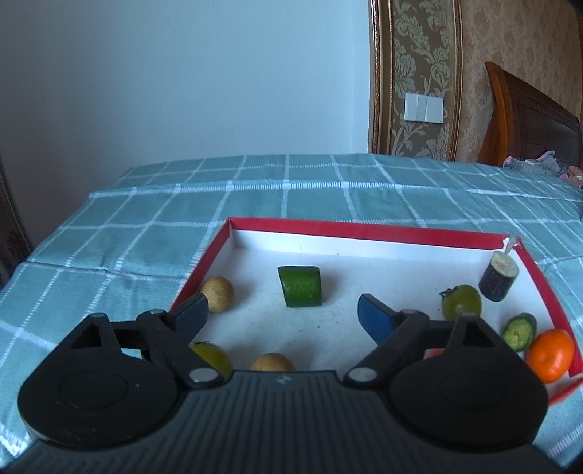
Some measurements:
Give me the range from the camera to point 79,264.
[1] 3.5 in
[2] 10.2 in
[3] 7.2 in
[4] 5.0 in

2

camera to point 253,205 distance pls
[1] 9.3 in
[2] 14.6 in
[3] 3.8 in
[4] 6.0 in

2

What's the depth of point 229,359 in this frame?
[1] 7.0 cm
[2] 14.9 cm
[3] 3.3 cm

2

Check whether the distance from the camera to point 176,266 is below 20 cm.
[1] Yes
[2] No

2

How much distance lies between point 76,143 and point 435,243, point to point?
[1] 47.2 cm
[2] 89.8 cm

2

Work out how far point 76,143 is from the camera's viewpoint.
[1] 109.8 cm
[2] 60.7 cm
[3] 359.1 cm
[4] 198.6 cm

2

